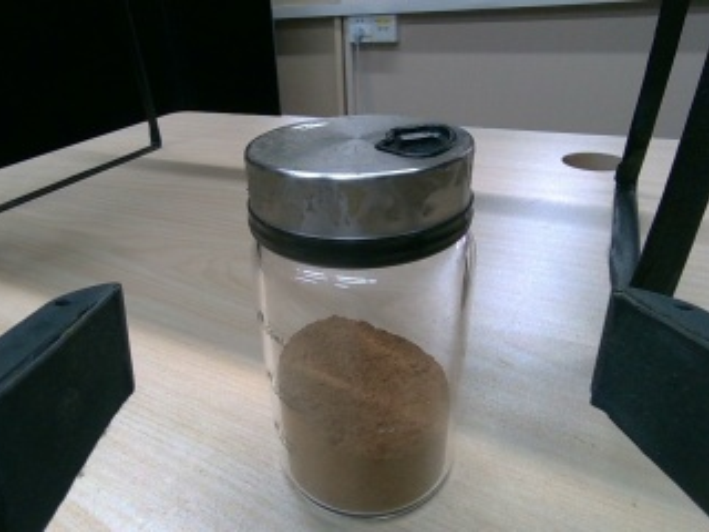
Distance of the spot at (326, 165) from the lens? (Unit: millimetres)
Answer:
101 mm
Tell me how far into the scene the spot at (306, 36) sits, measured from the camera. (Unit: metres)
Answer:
1.749 m
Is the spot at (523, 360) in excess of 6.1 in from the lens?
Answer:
yep
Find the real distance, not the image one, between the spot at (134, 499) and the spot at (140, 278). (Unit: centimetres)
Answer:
15.3 cm
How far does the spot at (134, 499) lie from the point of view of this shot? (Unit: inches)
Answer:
5.9 in
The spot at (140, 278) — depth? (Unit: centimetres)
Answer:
27.6 cm
